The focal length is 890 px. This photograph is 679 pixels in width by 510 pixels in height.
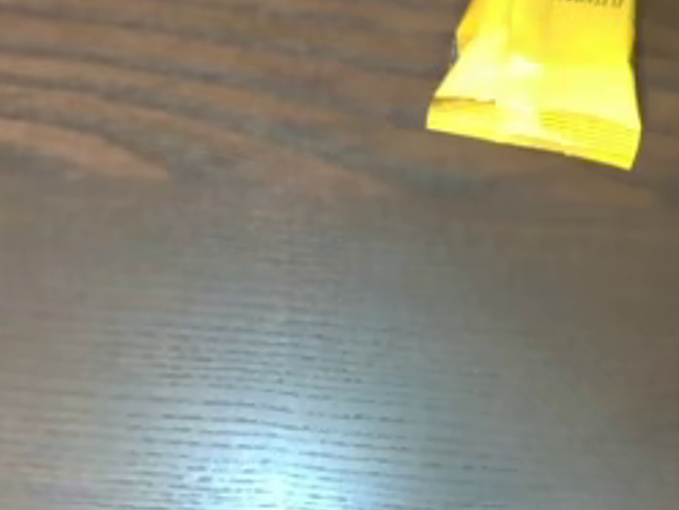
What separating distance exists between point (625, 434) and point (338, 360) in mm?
101

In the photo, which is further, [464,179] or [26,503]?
[26,503]

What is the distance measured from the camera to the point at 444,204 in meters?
0.29

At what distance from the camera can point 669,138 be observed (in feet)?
0.91

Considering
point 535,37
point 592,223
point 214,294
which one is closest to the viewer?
point 535,37

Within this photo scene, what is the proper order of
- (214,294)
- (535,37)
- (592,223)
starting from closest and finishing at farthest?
(535,37), (592,223), (214,294)

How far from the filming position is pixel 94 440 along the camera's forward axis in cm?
31.8

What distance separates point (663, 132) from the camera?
279mm

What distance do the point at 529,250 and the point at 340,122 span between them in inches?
2.92

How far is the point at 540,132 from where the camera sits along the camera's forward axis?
265mm

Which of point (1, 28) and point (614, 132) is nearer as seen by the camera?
point (614, 132)

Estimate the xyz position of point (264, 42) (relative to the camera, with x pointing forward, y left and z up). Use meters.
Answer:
(0.297, 0.022, 0.067)

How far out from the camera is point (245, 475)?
1.021 feet

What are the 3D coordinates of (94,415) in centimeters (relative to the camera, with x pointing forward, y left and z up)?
(31.7, 7.9, -5.4)

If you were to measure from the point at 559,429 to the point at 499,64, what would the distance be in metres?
0.12

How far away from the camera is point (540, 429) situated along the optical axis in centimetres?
29.4

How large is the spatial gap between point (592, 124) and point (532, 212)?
39 millimetres

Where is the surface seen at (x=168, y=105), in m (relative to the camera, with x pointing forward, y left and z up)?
(0.304, 0.052, 0.047)

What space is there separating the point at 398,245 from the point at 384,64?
0.06m

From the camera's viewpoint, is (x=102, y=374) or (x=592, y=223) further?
(x=102, y=374)

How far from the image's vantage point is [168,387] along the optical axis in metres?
0.31

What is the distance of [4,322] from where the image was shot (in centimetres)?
31.9

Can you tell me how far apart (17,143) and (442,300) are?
0.474 ft
